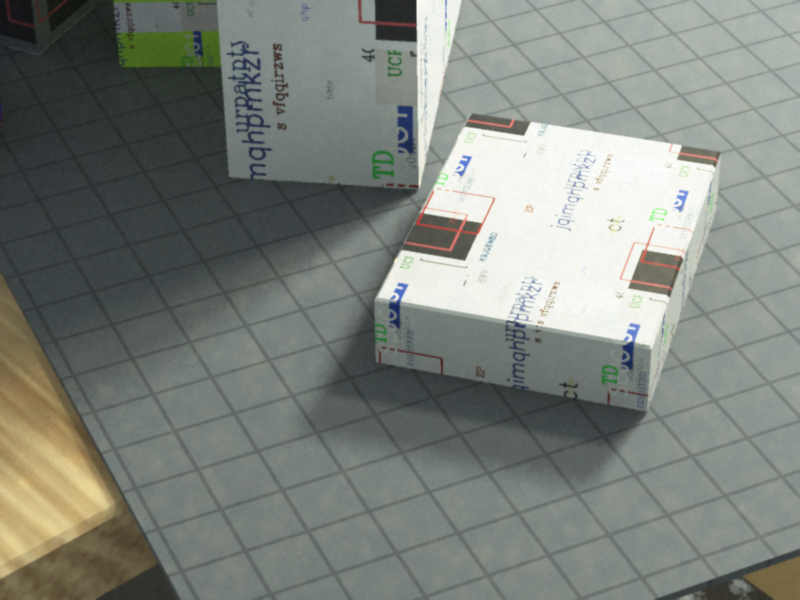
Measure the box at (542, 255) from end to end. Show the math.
Actual size ≈ 7.8 cm
Opposite edges: (410, 231), (690, 283)
Apparent size = √((690 - 410)² + (283 - 231)²) = 285 px
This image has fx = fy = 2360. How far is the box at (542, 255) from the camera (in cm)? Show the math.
Distance = focal length × actual size / apparent size = 2360 × 7.8 / 285 = 64.6 cm
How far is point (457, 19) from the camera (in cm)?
77.2
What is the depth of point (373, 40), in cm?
66.4
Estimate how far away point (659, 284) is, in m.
0.620
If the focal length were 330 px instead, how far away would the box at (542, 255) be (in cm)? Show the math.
Distance = focal length × actual size / apparent size = 330 × 7.8 / 285 = 9.0 cm
